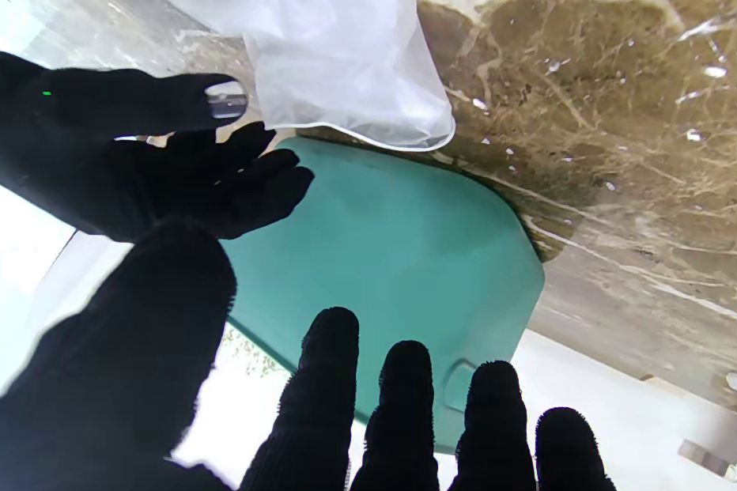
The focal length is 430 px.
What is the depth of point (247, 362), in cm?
75.7
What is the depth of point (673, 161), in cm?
15.9
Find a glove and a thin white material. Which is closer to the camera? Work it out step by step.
Glove: pixel (49, 117), depth ≈ 16.6 cm
Thin white material: pixel (348, 80), depth ≈ 20.5 cm
Compare the depths: 16.6 < 20.5
Closer: glove
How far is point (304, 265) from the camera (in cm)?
26.6
